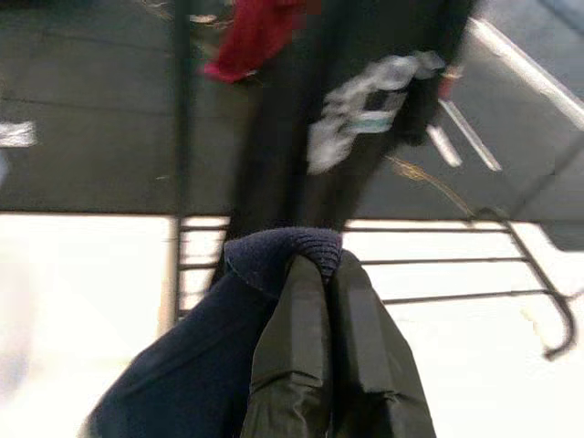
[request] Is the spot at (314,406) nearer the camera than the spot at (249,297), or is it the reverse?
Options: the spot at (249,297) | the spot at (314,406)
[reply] the spot at (314,406)
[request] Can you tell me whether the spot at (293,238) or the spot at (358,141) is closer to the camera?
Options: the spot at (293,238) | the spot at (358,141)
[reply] the spot at (293,238)
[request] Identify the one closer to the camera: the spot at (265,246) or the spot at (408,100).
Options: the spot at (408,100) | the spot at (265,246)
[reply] the spot at (265,246)
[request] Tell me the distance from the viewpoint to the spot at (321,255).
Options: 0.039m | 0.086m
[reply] 0.086m
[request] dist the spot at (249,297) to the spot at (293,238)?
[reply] 0.022m
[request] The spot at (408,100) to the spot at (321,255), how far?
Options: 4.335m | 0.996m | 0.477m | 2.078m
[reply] 0.477m
